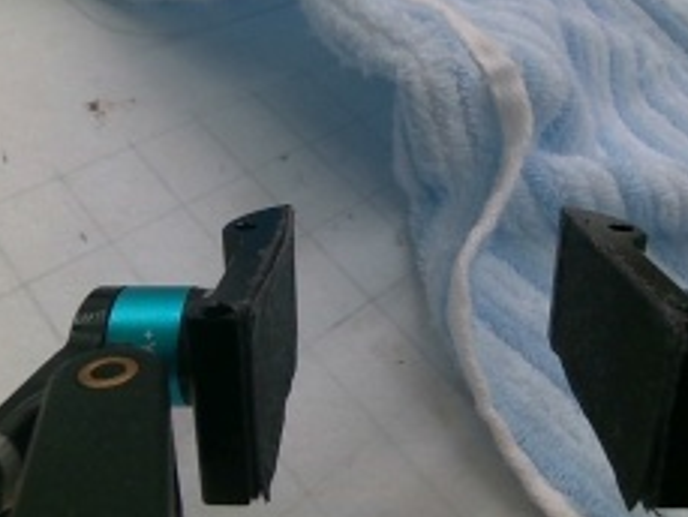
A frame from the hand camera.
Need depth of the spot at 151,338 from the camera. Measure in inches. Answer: 3.1in.
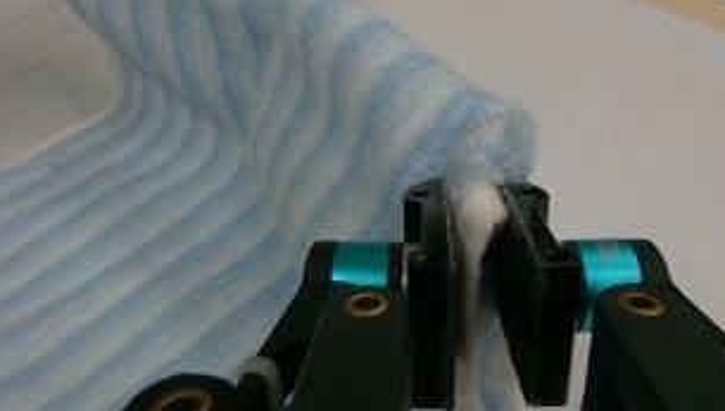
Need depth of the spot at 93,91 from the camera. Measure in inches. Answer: 12.0in.
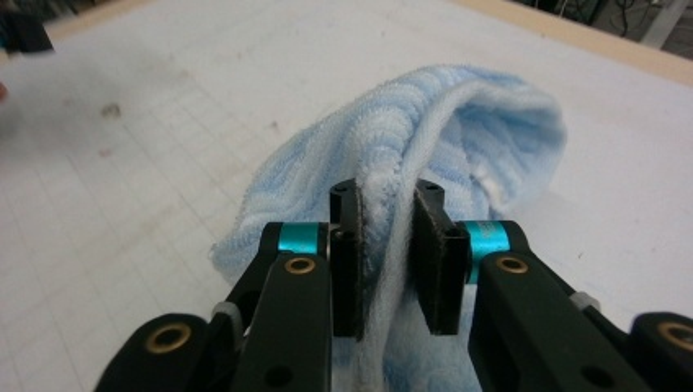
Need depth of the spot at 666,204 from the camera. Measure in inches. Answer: 8.3in.
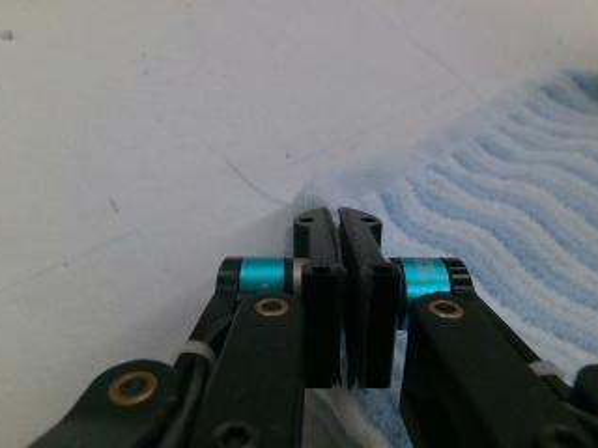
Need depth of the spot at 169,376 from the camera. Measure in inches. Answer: 2.3in.
